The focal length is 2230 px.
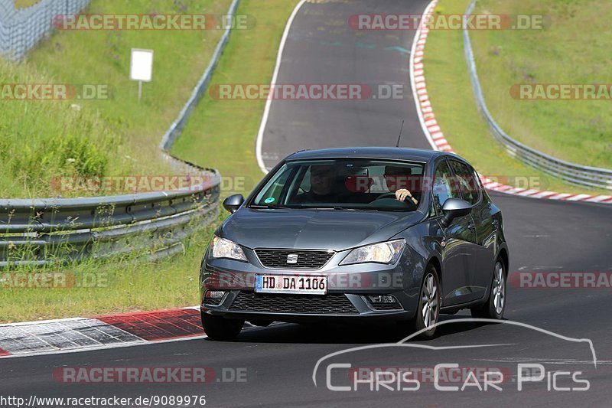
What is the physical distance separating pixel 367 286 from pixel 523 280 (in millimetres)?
13492

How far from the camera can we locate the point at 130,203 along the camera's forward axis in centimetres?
2706

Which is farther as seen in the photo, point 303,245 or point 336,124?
point 336,124

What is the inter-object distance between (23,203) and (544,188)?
4601 cm

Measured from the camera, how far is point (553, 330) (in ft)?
66.7

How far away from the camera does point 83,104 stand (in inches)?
2414

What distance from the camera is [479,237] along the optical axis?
21.2 metres

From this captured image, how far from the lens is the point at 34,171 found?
30812mm

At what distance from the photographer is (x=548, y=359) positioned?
1655 cm

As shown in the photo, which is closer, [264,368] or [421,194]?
[264,368]

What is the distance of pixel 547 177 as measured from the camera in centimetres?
7169

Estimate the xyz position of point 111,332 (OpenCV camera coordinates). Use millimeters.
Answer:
(-1643, 1085, 18828)

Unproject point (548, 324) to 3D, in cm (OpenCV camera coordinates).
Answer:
(231, 115, 2125)

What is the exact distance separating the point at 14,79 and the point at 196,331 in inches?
919

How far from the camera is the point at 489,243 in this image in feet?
71.8

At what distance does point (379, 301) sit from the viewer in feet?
57.7

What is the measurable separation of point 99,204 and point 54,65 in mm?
51742

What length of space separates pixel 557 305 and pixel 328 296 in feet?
25.9

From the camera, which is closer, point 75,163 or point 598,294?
point 598,294

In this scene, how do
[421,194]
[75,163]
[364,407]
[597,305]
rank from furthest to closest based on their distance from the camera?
[75,163], [597,305], [421,194], [364,407]

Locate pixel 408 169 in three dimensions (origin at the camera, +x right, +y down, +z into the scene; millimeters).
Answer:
(920, -310, 20094)

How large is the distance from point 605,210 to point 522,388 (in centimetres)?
4111

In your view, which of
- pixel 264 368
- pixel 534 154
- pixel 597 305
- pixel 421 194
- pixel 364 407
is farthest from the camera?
pixel 534 154
